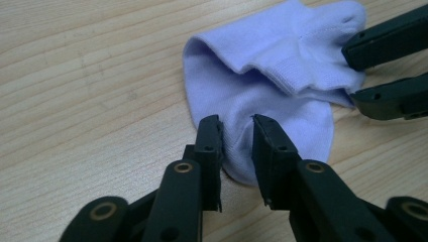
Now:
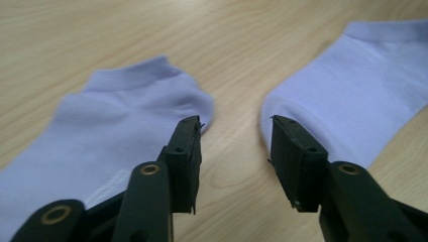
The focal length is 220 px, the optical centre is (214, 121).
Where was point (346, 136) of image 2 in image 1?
out of view
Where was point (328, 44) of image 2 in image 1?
out of view
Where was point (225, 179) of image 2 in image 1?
hidden
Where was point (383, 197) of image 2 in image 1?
on the gripper
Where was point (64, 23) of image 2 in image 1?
out of view
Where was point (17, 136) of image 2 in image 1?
[198, 18]
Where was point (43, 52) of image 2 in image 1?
out of view
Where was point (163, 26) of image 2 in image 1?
out of view
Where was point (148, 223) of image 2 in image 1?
on the gripper
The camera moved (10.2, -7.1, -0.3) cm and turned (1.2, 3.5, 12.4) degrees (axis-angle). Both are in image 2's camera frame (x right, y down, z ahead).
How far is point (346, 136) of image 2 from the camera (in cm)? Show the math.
Match in image 1: out of view, so can't triangulate
Estimated depth: about 15.7 cm
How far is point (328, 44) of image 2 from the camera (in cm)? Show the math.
Match in image 1: out of view, so can't triangulate
Estimated depth: about 19.2 cm
